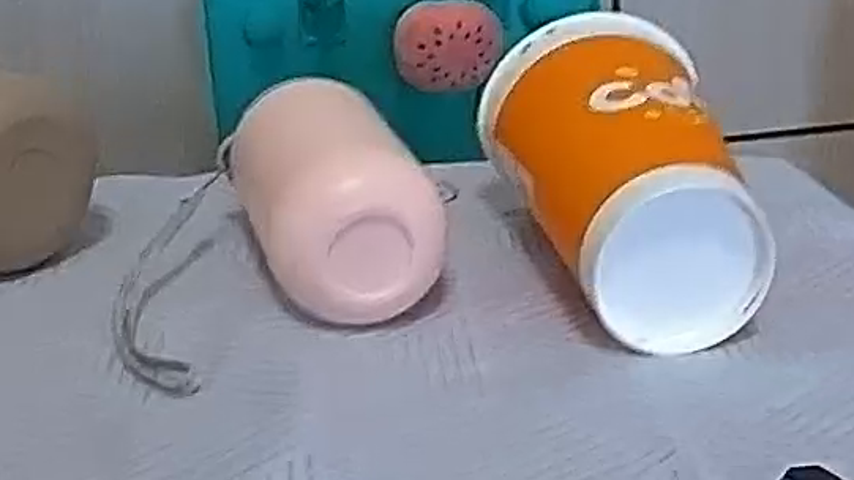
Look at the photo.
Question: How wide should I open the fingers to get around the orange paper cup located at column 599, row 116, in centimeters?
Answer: 6.7

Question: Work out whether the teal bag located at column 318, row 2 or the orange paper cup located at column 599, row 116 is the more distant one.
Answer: teal bag

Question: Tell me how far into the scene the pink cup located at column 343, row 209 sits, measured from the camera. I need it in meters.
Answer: 0.364

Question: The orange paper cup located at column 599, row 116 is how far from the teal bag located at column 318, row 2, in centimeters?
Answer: 48.4

